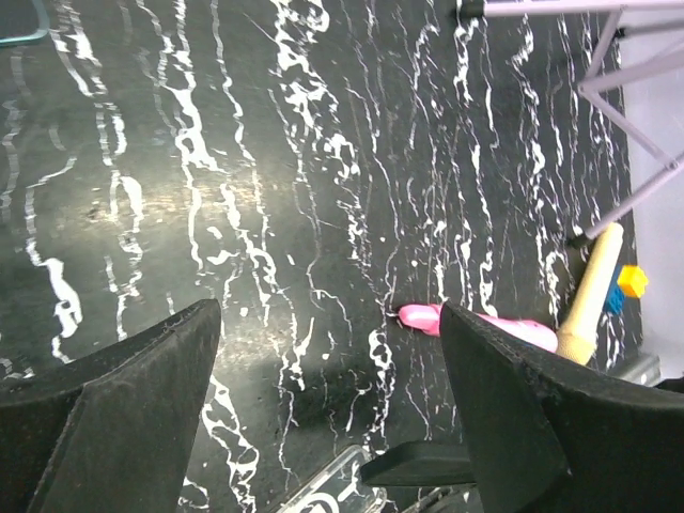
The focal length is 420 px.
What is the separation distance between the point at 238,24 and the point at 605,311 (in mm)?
654

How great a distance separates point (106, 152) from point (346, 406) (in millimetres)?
295

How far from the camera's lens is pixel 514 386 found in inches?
3.58

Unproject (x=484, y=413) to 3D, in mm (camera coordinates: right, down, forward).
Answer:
(39, 40, 109)

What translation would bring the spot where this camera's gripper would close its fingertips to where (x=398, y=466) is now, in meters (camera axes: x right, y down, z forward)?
(0.043, 0.115, 0.119)

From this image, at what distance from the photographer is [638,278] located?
58.6 centimetres

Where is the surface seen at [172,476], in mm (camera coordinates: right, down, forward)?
(-42, 56, 108)

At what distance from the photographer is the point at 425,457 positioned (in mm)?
261

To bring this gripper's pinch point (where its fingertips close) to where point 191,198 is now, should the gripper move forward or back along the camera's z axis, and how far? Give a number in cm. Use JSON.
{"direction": "forward", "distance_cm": 16.9}

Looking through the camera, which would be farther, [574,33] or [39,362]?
[574,33]

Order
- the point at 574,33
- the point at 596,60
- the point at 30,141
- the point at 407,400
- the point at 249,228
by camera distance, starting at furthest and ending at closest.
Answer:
the point at 574,33, the point at 596,60, the point at 407,400, the point at 249,228, the point at 30,141

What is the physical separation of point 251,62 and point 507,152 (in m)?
0.335

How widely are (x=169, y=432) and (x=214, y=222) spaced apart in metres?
0.239

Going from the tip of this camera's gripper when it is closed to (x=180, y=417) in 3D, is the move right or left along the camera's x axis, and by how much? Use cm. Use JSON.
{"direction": "left", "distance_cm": 4.0}

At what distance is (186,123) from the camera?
0.315 m

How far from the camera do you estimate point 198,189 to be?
1.051 feet

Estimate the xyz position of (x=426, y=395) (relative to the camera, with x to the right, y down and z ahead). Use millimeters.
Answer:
(101, 147, 453)

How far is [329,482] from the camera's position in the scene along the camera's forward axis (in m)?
0.388

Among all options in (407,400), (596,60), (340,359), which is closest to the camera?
(340,359)

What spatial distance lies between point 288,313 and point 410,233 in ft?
0.519

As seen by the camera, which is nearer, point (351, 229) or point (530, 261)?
point (351, 229)

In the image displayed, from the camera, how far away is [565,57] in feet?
1.924

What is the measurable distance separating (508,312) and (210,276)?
1.236 feet

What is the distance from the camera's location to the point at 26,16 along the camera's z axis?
257mm

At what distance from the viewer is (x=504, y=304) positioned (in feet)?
1.707

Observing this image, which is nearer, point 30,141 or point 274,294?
point 30,141

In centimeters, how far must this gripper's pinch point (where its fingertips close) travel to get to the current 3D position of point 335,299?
23.9
